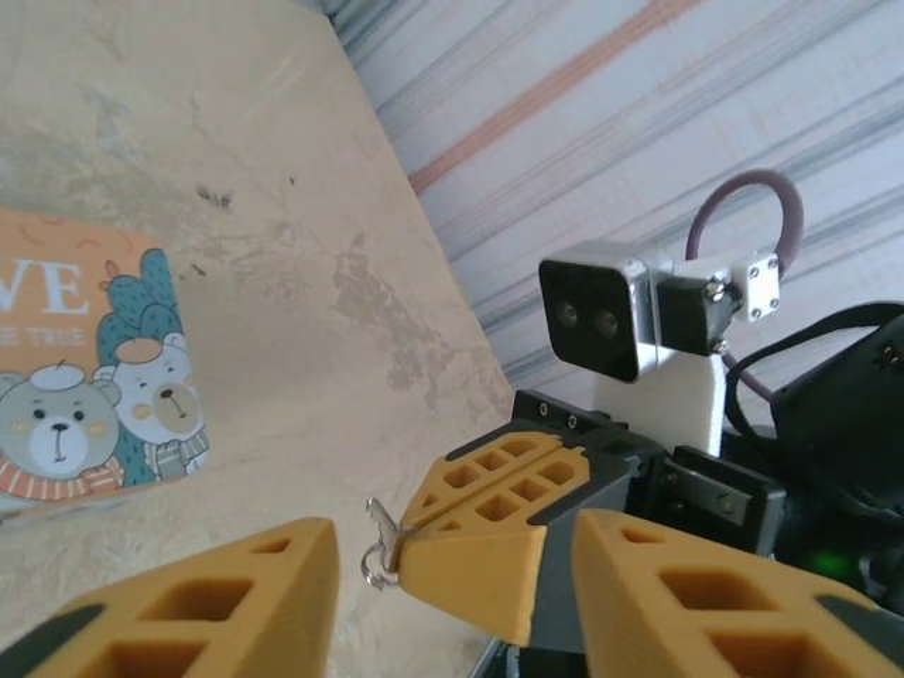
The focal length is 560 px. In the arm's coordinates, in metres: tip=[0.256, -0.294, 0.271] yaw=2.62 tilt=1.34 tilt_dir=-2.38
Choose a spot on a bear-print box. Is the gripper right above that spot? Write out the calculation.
Bear-print box: at (102, 420)
Spot straight below the gripper: left of the picture
Gap right in the picture ≈ -0.018 m, after correcting for the viewing angle (in raw pixels, the point is right of the landing spot)
Gap up in the picture ≈ 0.093 m
Picture right, in the arm's axes = (cos(yaw), sin(yaw)) = (cos(2.62), sin(2.62)) = (-0.867, 0.498)
Picture up, in the arm's axes = (-sin(yaw), cos(yaw)) = (-0.498, -0.867)
Move = gap right · picture right + gap up · picture up = -0.018 · (-0.867, 0.498) + 0.093 · (-0.498, -0.867) = (-0.031, -0.090) m
Target = tip + move = (0.256, -0.294) + (-0.031, -0.090) = (0.225, -0.384) m
Length of the move = √((-0.031)² + (-0.090)²) = 0.095 m
Lined up (within 0.02 m)? 0.095 ≥ 0.02, so no
